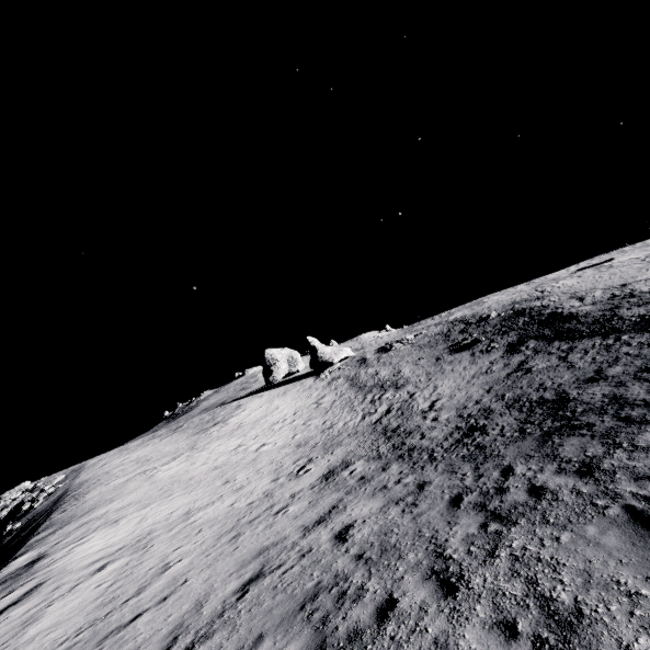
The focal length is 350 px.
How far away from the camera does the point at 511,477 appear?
858 cm

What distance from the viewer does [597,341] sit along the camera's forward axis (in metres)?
19.8

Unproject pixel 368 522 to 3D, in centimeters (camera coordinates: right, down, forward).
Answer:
(123, 549, 959)

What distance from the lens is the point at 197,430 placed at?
43263mm

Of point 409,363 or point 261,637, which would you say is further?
point 409,363

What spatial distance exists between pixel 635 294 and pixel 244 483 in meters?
31.2

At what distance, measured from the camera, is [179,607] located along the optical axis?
8.64 meters

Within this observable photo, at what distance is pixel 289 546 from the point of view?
9.94 meters

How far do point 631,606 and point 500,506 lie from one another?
3.64 meters

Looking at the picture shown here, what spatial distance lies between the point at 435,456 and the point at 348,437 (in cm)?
1183

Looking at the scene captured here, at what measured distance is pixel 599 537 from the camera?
16.7ft

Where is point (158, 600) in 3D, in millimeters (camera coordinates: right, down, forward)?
(-4540, 7550, 9587)

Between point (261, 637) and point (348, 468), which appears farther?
point (348, 468)

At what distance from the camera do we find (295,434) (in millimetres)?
30872

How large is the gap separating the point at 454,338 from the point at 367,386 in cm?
1220

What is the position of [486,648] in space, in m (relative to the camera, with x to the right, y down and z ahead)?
(1.90, 3.82, 4.02)

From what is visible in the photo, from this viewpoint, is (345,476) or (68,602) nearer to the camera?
(68,602)

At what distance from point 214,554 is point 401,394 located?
874 inches

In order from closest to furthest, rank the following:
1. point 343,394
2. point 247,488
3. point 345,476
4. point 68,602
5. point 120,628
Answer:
point 120,628, point 68,602, point 345,476, point 247,488, point 343,394

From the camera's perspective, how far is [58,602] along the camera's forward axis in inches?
464

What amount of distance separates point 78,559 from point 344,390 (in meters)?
28.0

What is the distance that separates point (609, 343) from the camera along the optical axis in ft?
60.2

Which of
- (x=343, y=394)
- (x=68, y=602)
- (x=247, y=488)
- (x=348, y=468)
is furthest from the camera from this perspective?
(x=343, y=394)
